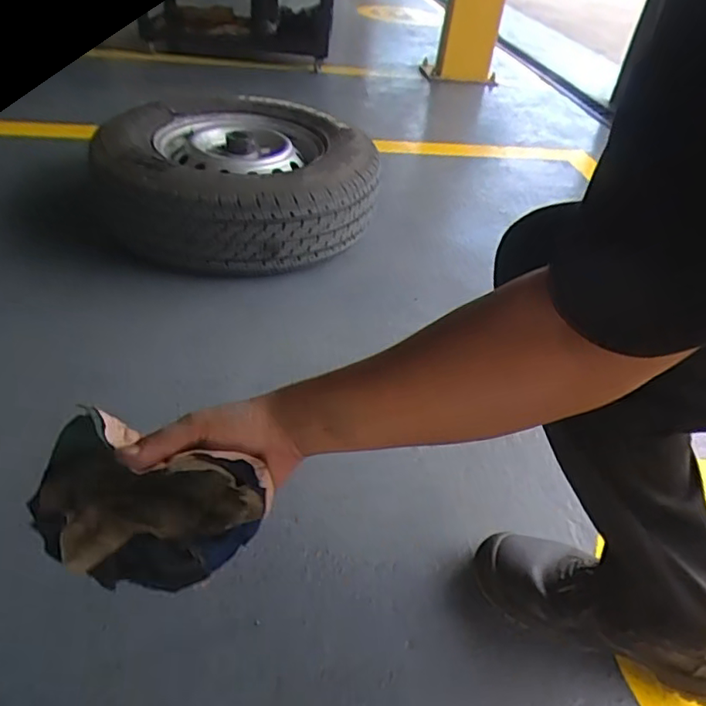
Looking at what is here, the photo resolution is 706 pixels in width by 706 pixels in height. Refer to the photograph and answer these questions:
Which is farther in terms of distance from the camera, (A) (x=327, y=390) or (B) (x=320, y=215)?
(B) (x=320, y=215)

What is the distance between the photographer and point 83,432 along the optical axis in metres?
0.453

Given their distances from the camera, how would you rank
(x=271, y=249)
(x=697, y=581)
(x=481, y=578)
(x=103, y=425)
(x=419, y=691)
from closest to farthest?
(x=103, y=425) → (x=697, y=581) → (x=419, y=691) → (x=481, y=578) → (x=271, y=249)

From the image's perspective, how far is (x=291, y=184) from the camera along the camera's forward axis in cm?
111.5

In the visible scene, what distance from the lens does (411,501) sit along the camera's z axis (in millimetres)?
832

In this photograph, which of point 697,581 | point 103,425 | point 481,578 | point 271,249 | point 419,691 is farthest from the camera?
point 271,249

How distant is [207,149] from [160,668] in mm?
1119

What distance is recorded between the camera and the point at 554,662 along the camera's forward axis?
652mm

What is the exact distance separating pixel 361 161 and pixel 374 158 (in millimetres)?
58

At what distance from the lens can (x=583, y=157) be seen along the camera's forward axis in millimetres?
1926

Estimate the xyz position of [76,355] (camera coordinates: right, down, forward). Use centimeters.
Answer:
(-51.4, 0.5, 106.3)

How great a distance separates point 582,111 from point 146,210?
1.902m

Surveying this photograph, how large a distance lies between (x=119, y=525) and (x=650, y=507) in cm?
47.4

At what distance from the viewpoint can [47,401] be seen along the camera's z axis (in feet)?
3.447

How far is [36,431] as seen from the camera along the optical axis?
104.1cm

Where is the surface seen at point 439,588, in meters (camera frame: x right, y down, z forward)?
(0.105, 0.288, 0.699)

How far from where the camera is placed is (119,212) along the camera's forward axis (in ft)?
3.697

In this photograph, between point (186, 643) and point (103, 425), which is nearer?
point (103, 425)

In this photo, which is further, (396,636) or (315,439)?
(396,636)

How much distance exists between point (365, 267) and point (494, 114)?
132.4cm

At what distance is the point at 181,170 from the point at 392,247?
494 mm

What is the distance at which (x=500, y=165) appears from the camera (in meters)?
1.818

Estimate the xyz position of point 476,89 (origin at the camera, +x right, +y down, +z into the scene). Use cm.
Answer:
(53.6, -114.8, 249.2)
